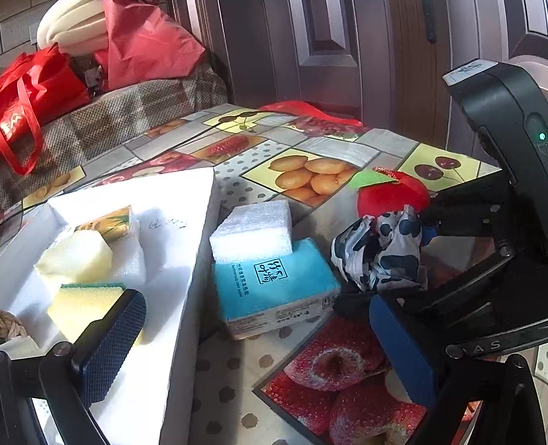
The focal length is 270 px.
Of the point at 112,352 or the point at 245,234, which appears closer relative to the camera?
the point at 112,352

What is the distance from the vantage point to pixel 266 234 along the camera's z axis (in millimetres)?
167

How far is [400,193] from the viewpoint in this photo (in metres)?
0.197

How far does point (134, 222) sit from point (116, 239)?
0.031 metres

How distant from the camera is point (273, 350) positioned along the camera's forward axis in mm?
152

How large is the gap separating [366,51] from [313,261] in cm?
63.4

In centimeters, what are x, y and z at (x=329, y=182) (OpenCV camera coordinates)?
(6.3, -4.6, 30.3)

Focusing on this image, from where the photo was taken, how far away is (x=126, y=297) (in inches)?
3.71

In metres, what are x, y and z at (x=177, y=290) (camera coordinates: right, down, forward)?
(-0.073, 0.052, 0.191)

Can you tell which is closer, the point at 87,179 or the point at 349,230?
the point at 349,230

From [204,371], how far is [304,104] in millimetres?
815

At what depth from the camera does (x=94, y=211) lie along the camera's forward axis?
0.284 metres

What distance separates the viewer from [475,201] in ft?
0.478

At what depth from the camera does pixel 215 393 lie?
129mm

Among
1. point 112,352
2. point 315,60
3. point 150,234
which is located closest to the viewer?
point 112,352

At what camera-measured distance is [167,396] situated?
0.301 feet

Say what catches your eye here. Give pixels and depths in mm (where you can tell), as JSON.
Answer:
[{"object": "dark door", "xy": [349, 20], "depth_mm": 539}, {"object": "cloth", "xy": [378, 249], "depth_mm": 162}, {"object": "teal tissue pack", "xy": [268, 280], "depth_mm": 161}, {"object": "white foam block", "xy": [252, 227], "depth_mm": 172}, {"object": "white tray", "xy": [182, 283]}]

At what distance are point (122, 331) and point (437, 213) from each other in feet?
0.616
